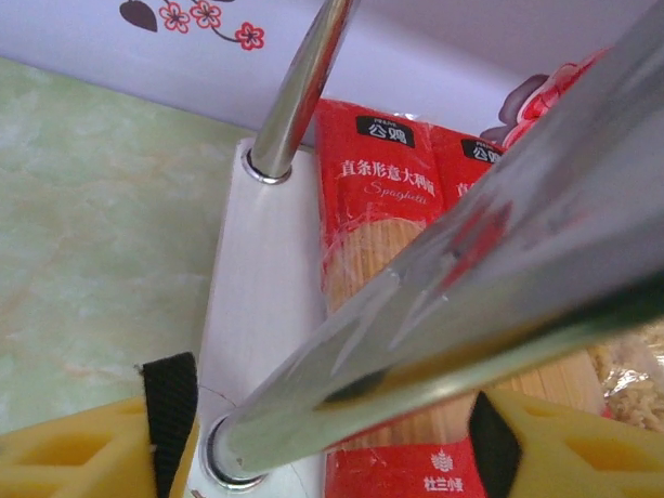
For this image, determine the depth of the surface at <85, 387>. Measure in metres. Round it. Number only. 0.22
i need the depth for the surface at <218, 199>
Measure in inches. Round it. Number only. 12
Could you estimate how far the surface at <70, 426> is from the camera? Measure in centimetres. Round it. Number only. 7
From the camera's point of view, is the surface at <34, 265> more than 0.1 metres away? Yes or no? Yes
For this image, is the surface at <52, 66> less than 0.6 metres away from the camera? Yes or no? Yes
